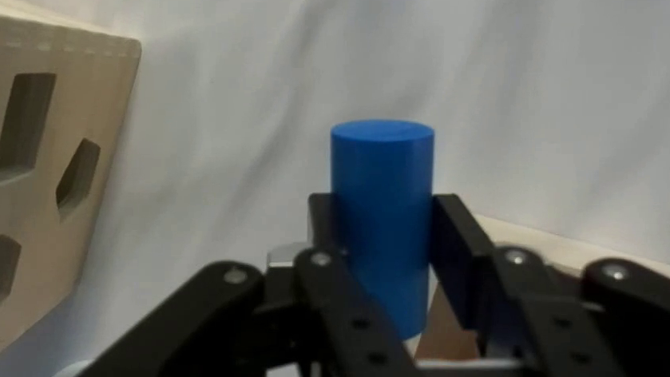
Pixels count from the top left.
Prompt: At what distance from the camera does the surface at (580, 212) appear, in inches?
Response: 12.2in

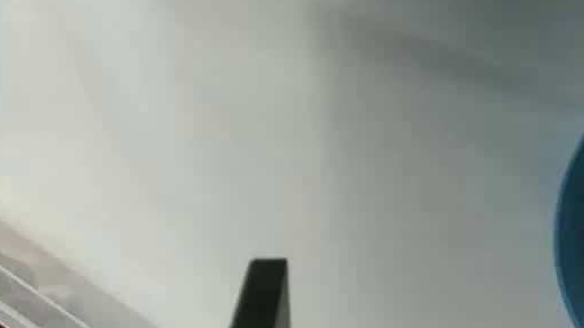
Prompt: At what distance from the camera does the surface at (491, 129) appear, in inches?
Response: 16.4in

